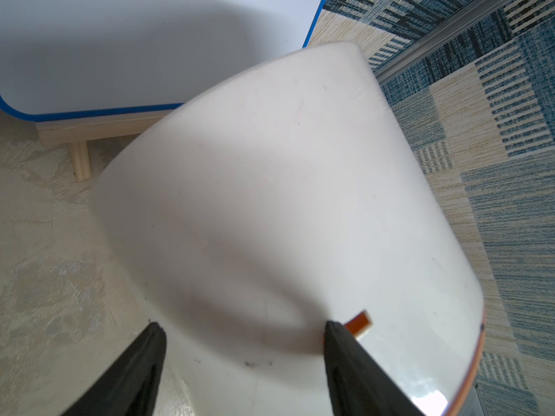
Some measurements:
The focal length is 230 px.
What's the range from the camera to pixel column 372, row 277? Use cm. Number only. 10.6
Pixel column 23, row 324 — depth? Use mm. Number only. 187
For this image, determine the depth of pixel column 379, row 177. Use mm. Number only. 118
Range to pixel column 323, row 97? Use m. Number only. 0.109
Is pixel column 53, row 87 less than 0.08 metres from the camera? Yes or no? No.
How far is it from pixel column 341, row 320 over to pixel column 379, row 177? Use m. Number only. 0.064
